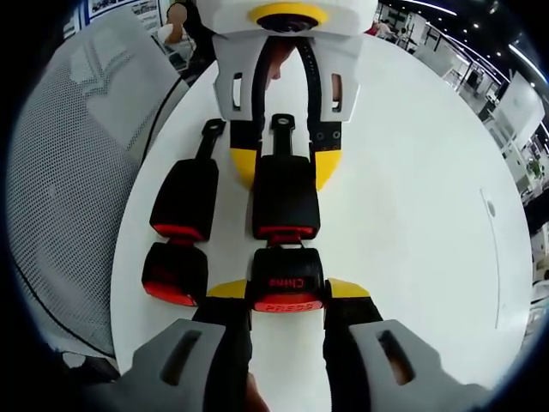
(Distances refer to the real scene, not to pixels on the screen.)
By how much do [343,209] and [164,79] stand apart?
0.328 m

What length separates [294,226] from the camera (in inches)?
5.09

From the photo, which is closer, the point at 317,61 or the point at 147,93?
the point at 317,61

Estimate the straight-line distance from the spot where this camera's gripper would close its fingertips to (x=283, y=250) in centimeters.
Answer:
3.1

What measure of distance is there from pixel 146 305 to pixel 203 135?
19.0 centimetres

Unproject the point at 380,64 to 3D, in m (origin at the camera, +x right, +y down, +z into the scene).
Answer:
(0.335, -0.472, 0.396)

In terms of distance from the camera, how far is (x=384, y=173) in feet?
0.630

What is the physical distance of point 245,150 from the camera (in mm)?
131

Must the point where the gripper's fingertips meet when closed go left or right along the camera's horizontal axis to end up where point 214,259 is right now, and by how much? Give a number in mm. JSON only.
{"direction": "left", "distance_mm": 58}

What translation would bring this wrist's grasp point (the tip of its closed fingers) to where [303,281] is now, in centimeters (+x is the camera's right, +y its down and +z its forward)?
(1.2, -1.1, -0.9)

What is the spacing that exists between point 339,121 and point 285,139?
7.2 cm

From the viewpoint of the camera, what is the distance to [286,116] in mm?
201

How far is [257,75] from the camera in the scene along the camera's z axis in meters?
0.096

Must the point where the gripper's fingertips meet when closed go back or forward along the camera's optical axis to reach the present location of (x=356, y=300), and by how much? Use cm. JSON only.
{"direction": "back", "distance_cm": 4.4}

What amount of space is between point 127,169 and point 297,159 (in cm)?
22.2

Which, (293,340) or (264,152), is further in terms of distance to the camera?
(264,152)

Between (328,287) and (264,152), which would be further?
(264,152)

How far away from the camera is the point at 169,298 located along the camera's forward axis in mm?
100

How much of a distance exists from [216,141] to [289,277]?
167mm

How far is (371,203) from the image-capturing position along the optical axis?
172 millimetres

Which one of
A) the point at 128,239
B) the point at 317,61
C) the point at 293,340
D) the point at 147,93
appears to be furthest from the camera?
the point at 147,93

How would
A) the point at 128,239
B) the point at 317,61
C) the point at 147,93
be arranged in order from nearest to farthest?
the point at 317,61 < the point at 128,239 < the point at 147,93

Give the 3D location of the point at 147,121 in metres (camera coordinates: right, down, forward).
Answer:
(-0.200, -0.129, 0.200)

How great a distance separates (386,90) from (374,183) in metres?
0.303

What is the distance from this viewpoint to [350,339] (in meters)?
0.055

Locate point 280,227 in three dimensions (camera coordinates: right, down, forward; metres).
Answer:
(0.000, 0.015, 0.129)

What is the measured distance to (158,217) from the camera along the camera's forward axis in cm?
11.8
